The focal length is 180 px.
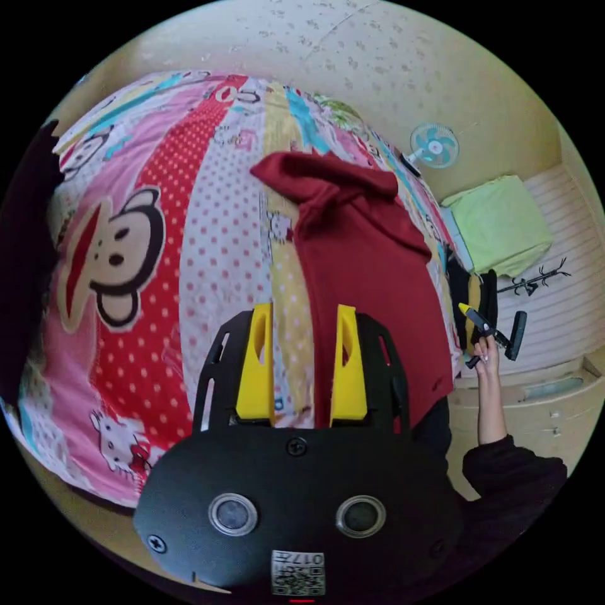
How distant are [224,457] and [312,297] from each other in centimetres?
21.6

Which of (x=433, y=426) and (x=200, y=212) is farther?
(x=433, y=426)

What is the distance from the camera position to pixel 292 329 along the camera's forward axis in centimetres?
22.0

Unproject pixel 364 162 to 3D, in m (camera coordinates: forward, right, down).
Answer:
(0.538, 0.237, -0.569)

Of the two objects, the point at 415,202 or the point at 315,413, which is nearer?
the point at 315,413

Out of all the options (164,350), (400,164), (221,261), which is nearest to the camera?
(164,350)

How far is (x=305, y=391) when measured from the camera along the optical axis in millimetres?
205

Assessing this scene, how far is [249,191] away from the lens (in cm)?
24.1

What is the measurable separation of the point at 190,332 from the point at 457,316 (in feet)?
2.90

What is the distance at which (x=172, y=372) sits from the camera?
0.462 ft

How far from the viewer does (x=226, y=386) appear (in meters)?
0.07

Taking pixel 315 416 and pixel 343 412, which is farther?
pixel 315 416

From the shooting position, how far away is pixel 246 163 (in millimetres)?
254

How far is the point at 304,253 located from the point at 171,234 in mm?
187

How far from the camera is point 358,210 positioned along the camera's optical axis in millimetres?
351

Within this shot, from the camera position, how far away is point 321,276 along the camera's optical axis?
0.859 ft

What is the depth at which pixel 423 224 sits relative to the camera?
2.096 feet

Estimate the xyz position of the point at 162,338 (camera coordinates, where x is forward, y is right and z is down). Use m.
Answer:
(0.145, -0.144, 0.031)

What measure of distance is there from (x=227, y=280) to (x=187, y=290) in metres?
0.05

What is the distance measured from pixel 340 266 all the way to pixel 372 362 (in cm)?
23.1

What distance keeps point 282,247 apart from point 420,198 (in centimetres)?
105.3

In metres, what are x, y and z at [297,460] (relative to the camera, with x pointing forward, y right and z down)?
(0.042, -0.002, 0.046)

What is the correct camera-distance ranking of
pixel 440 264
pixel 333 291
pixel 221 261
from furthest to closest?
pixel 440 264 → pixel 333 291 → pixel 221 261
